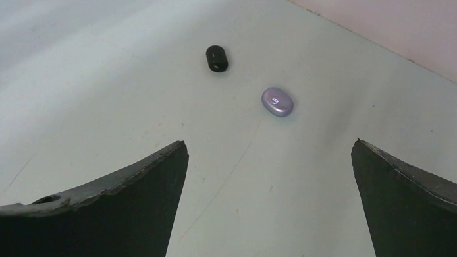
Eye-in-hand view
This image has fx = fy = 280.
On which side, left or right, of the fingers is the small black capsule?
left

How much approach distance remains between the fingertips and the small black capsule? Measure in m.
0.358 metres

